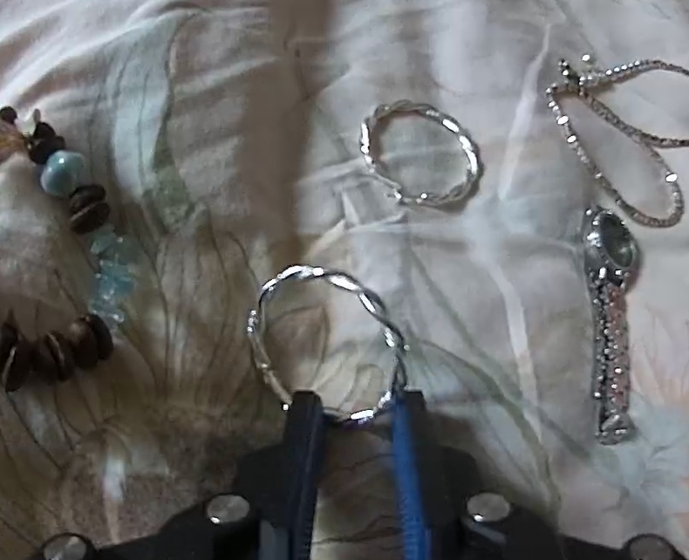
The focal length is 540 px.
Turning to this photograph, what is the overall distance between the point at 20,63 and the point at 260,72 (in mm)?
77

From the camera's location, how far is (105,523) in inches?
3.71

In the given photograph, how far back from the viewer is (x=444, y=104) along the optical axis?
0.566ft

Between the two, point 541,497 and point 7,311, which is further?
point 541,497

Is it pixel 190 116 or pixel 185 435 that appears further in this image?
pixel 190 116

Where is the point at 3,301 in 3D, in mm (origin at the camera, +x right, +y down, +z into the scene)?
(-72, 5, 97)

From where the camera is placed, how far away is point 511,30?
19.7 cm

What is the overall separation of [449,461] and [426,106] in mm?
120

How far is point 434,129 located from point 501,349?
0.245ft

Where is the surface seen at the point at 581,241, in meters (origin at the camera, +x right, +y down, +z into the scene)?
(0.074, -0.012, 0.156)

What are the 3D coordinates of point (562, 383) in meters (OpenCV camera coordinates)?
(0.058, 0.028, 0.134)

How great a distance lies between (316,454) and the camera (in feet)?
0.314

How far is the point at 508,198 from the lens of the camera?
0.521ft

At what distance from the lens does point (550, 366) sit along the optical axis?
13.5cm

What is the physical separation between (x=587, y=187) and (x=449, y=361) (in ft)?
0.275

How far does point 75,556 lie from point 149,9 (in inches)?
5.78

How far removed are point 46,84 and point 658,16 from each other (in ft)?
0.922

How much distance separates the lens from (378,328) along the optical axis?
0.133m

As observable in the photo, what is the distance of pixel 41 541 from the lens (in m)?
0.086

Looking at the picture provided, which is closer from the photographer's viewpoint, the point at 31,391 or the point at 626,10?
the point at 31,391

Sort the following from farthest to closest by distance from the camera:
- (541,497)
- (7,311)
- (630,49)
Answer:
(630,49) > (541,497) > (7,311)

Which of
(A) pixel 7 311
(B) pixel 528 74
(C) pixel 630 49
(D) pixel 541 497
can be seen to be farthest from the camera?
(C) pixel 630 49

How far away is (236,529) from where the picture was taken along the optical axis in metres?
0.074
